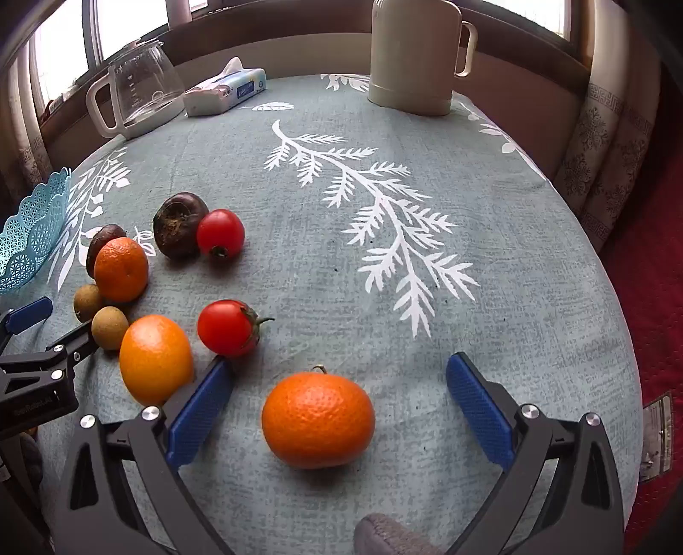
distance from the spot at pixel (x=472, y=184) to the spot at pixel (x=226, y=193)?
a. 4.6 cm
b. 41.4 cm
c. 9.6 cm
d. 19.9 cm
d

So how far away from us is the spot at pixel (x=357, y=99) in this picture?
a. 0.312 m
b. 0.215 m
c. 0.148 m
a

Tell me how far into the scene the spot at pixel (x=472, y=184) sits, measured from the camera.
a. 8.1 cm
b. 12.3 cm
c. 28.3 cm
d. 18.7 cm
d

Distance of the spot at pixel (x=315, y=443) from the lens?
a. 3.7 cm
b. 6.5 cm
b

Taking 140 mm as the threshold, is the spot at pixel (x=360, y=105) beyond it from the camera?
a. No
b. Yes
b

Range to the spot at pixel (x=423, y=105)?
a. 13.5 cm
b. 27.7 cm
b

